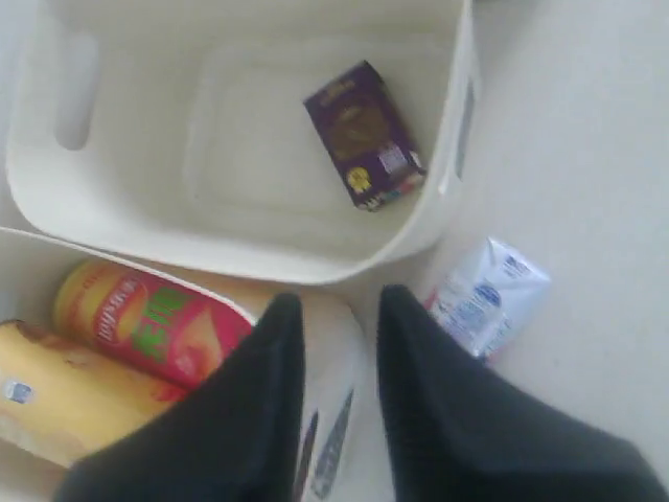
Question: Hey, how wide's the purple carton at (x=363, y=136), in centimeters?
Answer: 5.1 cm.

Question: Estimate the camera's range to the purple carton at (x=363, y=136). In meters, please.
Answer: 0.324 m.

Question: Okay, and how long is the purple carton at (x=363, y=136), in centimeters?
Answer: 8.7 cm.

